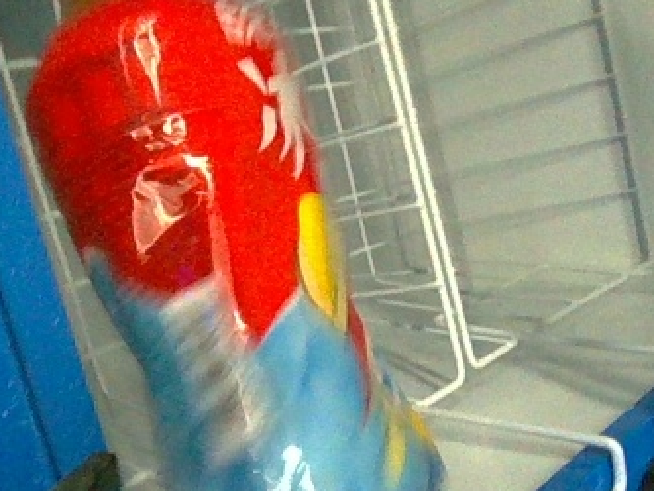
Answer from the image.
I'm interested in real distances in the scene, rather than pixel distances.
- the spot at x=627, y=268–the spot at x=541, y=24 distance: 184 millimeters
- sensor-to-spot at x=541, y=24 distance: 563 millimeters
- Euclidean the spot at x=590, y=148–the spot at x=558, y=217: 56 millimeters
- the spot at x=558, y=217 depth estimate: 590 millimeters
